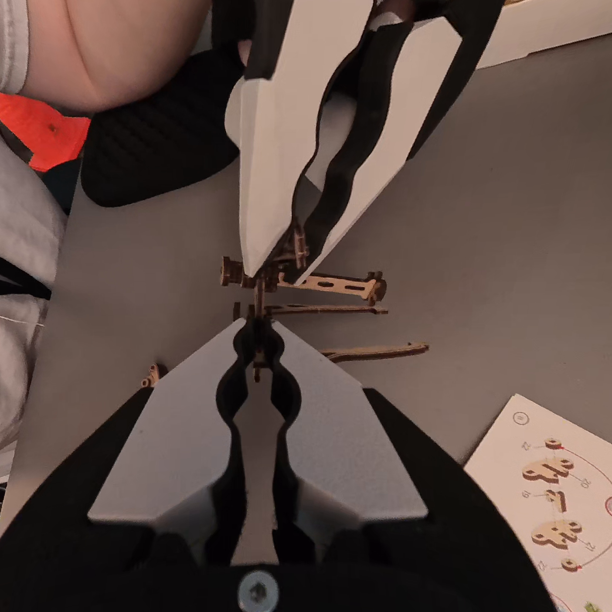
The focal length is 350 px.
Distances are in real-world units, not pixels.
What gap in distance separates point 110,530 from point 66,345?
0.30m

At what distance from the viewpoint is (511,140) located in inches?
9.54

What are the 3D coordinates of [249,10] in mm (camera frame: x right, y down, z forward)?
(-20, -94, 126)

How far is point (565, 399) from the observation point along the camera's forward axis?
0.609 ft

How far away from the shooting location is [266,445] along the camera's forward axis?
215 mm

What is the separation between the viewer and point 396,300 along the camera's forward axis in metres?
0.23

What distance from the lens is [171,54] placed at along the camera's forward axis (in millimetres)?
306

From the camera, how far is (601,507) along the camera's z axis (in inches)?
6.47

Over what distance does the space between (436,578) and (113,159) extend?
0.39 metres

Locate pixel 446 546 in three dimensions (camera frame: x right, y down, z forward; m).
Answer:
(0.023, 0.041, 0.058)

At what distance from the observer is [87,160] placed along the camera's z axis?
0.34 meters

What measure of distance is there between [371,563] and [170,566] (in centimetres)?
3.3

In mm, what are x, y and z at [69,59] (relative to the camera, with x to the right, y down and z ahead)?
(-198, -199, 295)

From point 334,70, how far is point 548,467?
0.19 m

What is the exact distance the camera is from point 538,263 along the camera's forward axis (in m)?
0.21

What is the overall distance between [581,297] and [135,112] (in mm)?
377

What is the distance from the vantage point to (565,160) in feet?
0.75
